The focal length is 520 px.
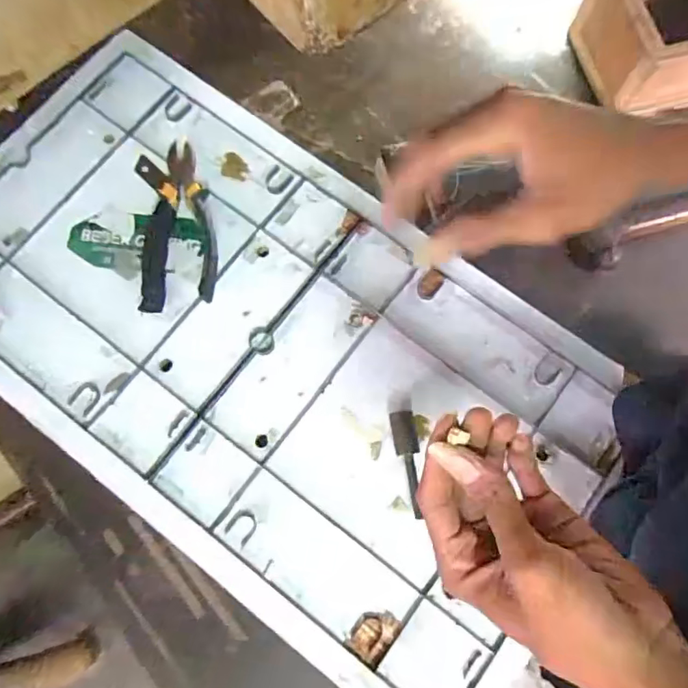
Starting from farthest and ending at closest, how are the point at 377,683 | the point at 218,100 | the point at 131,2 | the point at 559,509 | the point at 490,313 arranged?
1. the point at 218,100
2. the point at 490,313
3. the point at 377,683
4. the point at 131,2
5. the point at 559,509

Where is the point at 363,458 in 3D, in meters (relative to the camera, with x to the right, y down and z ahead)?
(0.016, 0.093, 0.421)

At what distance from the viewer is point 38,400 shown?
43.0cm

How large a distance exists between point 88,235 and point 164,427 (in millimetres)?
191

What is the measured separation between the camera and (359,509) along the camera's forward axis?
0.42 metres

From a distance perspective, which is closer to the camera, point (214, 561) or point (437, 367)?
point (214, 561)

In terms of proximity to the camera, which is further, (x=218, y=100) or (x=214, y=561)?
(x=218, y=100)

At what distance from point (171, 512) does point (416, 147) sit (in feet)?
1.07

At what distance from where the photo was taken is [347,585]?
0.40 m

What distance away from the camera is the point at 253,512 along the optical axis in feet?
1.36

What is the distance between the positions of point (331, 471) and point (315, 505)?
0.03m

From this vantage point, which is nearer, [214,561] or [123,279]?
[214,561]

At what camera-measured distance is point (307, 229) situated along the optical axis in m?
0.47

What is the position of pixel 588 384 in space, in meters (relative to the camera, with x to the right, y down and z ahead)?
(0.206, 0.034, 0.436)

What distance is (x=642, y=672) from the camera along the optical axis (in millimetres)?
213

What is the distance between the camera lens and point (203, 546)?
407 millimetres

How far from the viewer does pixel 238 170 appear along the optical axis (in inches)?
19.12

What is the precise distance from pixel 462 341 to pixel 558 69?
0.31 meters

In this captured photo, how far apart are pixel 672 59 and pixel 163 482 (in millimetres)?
558

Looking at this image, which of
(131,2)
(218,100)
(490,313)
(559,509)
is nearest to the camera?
(559,509)

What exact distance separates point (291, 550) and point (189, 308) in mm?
219

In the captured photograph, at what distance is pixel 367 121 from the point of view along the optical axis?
51.6cm

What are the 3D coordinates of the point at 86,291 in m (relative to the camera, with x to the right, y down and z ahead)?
(-0.226, -0.046, 0.454)
